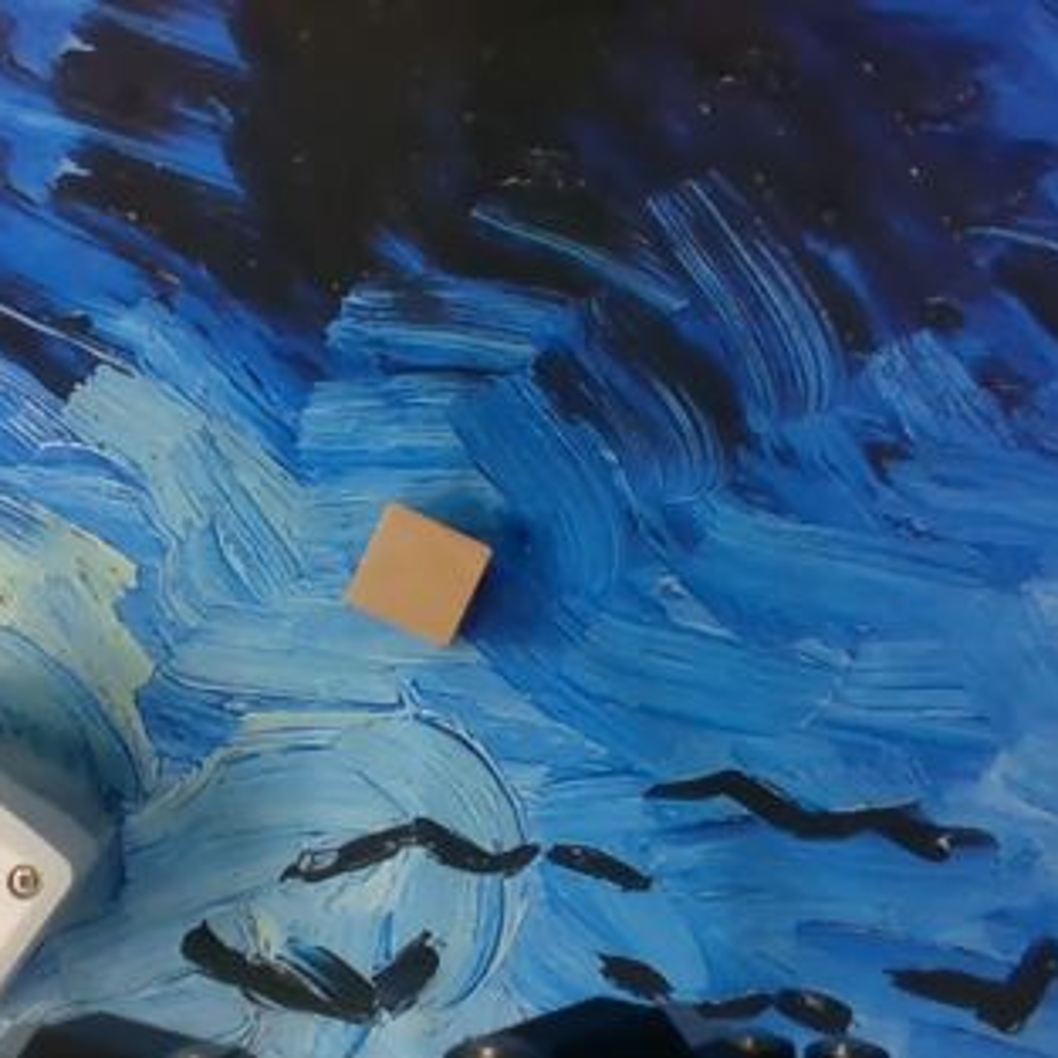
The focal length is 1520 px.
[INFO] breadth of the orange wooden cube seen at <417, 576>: 1.2 in
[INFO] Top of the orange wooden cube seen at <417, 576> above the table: 1.1 in
